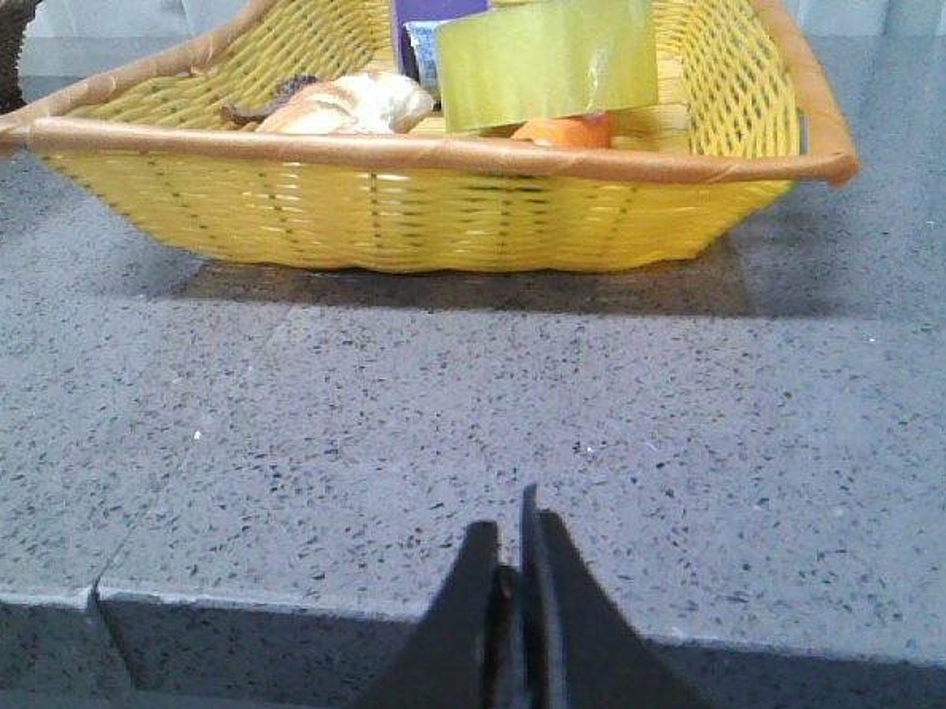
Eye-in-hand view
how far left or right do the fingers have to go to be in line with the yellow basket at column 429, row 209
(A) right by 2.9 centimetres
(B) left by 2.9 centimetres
B
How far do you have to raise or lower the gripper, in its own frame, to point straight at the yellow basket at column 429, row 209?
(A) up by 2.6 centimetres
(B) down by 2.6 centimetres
A
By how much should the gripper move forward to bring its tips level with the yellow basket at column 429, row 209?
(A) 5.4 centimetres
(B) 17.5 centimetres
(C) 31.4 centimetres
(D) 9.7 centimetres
B
